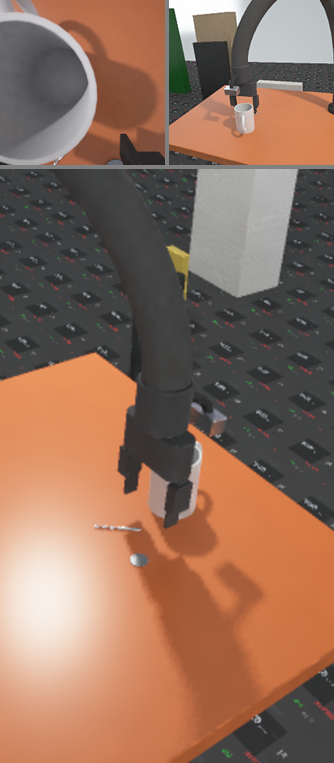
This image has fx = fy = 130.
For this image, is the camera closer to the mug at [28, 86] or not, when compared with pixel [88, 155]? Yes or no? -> yes
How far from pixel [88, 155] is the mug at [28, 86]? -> 10.3 cm
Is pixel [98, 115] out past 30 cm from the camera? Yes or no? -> no
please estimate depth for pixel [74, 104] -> 12.9 cm
